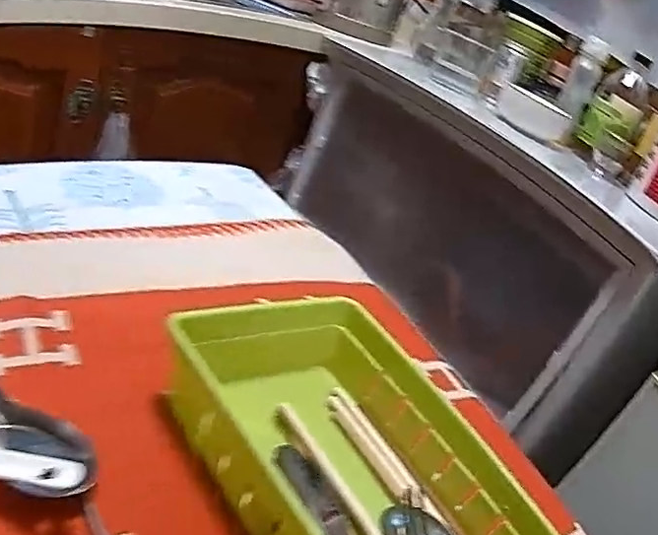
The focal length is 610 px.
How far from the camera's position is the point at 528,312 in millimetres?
731

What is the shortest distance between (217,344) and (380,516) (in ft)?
0.39

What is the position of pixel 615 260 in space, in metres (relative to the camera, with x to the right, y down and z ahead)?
(0.321, -0.026, 0.634)

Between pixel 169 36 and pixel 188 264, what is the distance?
56.2 centimetres

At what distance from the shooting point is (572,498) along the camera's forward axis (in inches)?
26.52

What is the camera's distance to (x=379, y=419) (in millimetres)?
325

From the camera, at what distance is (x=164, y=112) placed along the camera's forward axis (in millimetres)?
893

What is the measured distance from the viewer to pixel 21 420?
23.6 cm

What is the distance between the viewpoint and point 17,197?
1.392 ft

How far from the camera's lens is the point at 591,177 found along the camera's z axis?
2.505 feet

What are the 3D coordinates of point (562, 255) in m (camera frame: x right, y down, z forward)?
(0.279, -0.027, 0.695)

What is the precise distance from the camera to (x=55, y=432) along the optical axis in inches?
9.08

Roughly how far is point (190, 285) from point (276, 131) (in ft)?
2.30

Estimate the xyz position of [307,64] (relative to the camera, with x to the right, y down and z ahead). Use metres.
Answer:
(-0.025, -0.348, 0.993)

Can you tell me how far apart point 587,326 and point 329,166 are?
500 millimetres

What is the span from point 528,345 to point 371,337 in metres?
0.46

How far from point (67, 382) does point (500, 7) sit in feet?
3.50

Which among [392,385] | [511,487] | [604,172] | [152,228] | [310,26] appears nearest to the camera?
[511,487]

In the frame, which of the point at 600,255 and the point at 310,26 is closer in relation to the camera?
the point at 600,255

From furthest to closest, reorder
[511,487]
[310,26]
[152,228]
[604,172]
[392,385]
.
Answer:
[310,26] > [604,172] > [152,228] > [392,385] > [511,487]

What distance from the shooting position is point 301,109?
104.1cm

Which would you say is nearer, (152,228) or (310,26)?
(152,228)

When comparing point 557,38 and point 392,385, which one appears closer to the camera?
point 392,385
